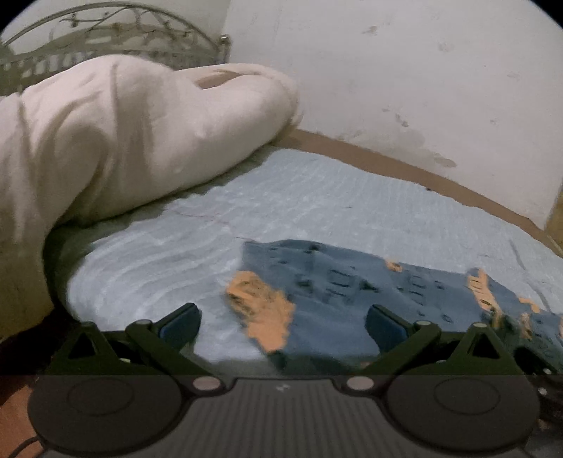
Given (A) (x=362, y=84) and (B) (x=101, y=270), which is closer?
(B) (x=101, y=270)

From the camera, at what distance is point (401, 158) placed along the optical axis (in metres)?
1.31

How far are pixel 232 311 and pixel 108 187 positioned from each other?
0.566 feet

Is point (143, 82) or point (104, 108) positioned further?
point (143, 82)

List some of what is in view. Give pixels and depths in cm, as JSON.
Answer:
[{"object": "pale blue bed", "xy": [316, 198], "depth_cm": 39.8}, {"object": "cream duvet", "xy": [134, 141], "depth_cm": 22.5}]

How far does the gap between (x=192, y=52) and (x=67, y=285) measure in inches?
62.66

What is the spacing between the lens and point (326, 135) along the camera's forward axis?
4.758ft

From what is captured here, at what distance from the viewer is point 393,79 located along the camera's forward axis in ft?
3.77

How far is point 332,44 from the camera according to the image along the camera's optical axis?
1199 millimetres

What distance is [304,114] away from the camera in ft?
4.76

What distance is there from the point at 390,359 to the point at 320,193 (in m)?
0.37

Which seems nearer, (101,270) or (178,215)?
(101,270)

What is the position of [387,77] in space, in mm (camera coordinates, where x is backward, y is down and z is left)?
(-1158, -827, -563)

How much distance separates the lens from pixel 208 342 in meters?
0.13

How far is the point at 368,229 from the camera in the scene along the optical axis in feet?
1.10

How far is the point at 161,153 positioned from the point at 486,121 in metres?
1.51

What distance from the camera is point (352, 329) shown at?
14.4 cm

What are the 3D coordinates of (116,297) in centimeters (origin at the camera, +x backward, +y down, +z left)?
(-14.9, 4.5, 11.4)
